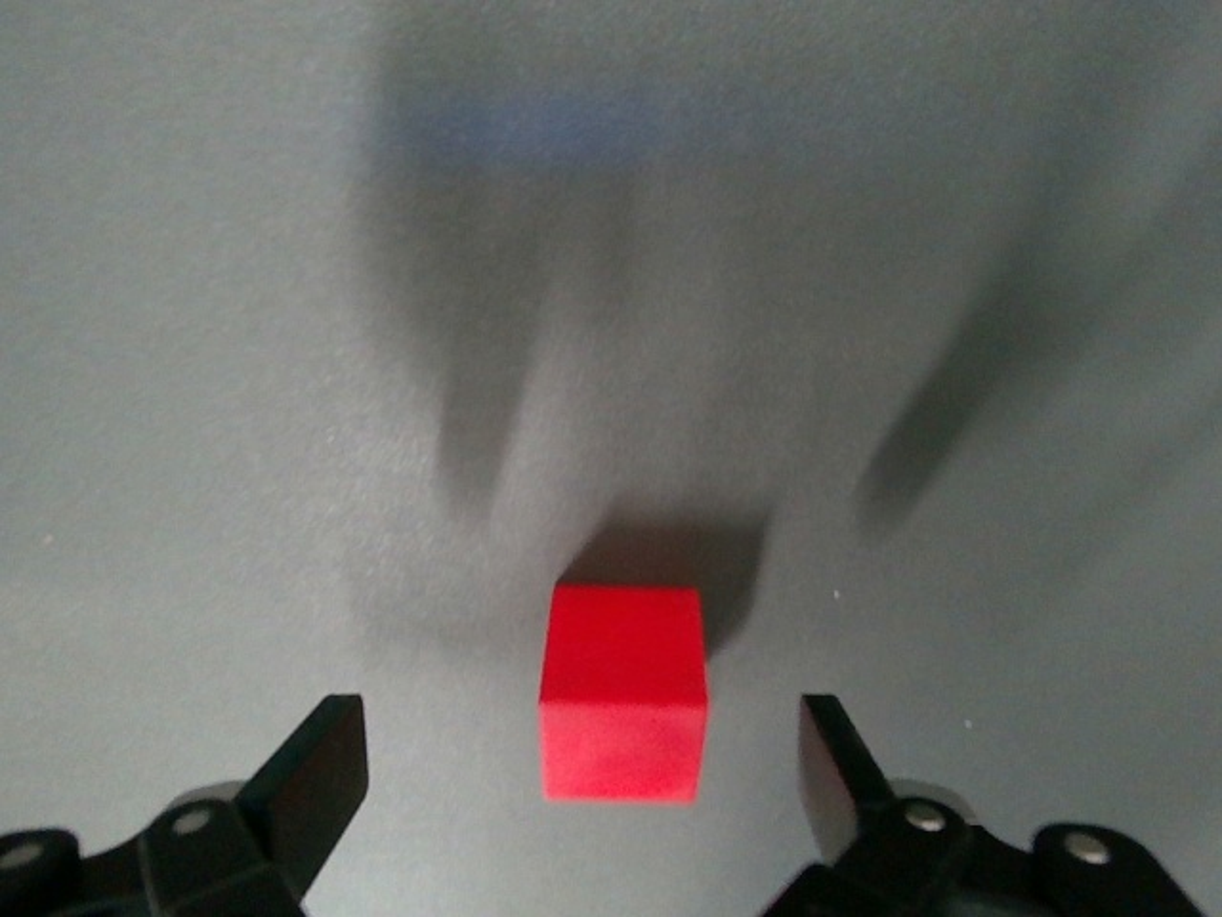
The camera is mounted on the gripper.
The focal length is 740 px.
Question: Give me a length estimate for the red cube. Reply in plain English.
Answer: It's 4.7cm long.

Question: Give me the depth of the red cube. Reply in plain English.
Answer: About 15.0cm from the camera.

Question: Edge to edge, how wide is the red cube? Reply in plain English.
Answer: Somewhere near 3.3cm.

